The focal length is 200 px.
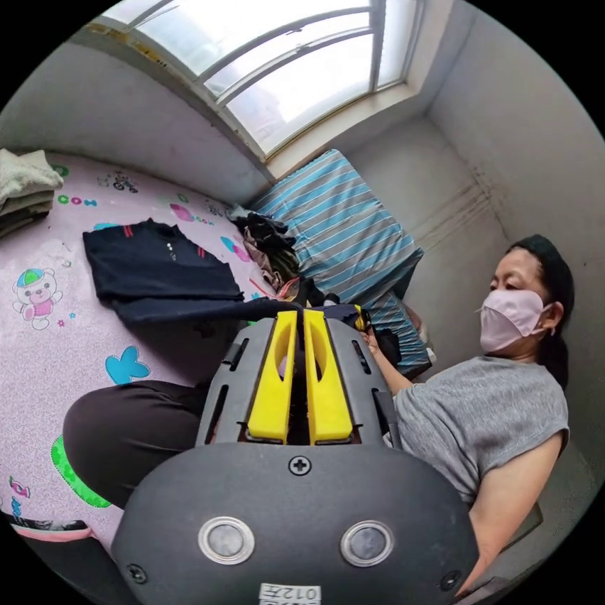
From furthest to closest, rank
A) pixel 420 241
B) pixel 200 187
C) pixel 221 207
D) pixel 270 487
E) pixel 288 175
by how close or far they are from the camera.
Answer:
pixel 420 241, pixel 288 175, pixel 221 207, pixel 200 187, pixel 270 487

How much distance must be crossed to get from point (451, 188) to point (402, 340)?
238.2cm

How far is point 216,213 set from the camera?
1.501m

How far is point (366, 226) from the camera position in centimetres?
184.3

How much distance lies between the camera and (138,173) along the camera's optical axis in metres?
0.821

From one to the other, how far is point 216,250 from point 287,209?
1.071 meters

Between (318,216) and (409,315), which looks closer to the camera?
(318,216)

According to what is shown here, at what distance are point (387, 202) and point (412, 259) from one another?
112.4 cm

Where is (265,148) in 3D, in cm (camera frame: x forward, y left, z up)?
(182.2, 39.3, 171.5)

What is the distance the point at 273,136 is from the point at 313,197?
898 mm

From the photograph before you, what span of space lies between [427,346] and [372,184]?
227.7 centimetres

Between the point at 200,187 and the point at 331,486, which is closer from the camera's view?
the point at 331,486

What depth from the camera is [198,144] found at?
981 millimetres

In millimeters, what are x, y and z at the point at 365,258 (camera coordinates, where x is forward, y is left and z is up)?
(1880, -612, 435)

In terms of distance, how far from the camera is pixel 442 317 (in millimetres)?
2608

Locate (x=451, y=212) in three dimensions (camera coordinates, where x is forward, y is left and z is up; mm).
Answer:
(2307, -2186, 1341)

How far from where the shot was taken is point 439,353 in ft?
8.668

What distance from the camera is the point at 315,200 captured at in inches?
74.16

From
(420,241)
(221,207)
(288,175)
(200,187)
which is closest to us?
(200,187)

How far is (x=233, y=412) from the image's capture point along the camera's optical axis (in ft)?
0.206

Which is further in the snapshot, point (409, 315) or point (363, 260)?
point (409, 315)

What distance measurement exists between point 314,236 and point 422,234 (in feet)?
5.587

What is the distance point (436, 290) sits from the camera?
2570mm
